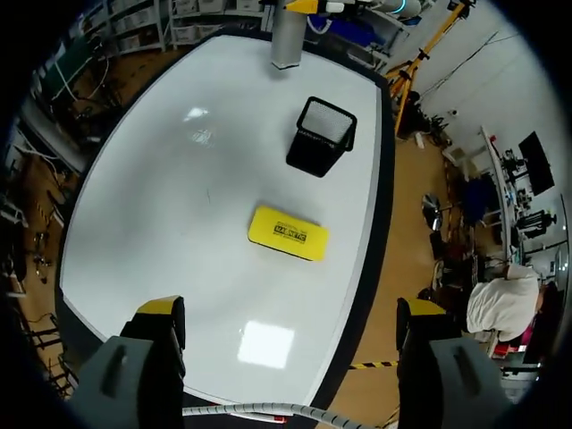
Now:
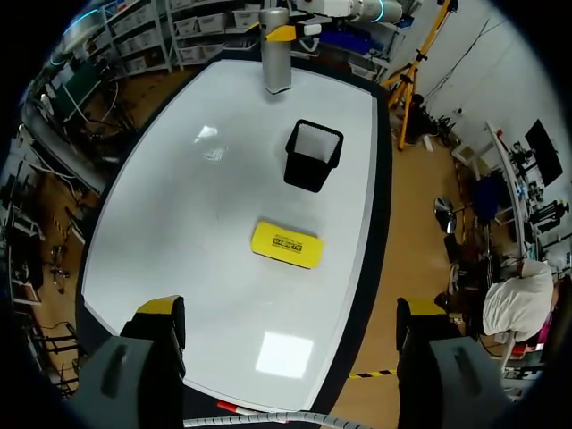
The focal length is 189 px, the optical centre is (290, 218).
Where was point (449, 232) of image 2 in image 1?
[434, 229]
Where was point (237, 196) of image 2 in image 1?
[232, 177]
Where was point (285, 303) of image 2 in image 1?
[284, 299]
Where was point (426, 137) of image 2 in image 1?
[418, 134]
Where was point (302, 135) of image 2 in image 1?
[313, 113]
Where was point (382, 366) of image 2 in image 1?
[367, 359]
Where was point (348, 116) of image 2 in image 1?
[352, 103]
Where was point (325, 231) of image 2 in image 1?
[329, 221]
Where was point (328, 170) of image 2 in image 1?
[339, 153]
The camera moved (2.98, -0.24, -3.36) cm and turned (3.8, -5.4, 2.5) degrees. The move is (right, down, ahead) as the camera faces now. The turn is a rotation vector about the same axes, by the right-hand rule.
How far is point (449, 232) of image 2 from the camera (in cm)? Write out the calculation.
In image 1: (434, 229)
Lens distortion: too large to triangulate
Estimated depth ≈ 125.2 cm
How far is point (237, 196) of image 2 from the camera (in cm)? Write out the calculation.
In image 1: (232, 177)
Lens distortion: small
Without the rotation = (232, 177) rotated by (-3.8, 5.4, -2.5) degrees = (250, 193)
Disparity in x = 250 - 237 = 13 px
Pixels from centre = 250 - 290 = -40 px
Depth = (focal length × move right - pixels from centre × move ahead) / disparity = (189 × 2.98 - (-40) × (-3.36)) / 13 = (563.22 - 134.4) / 13 = 428.82 / 13 = 33.0 cm
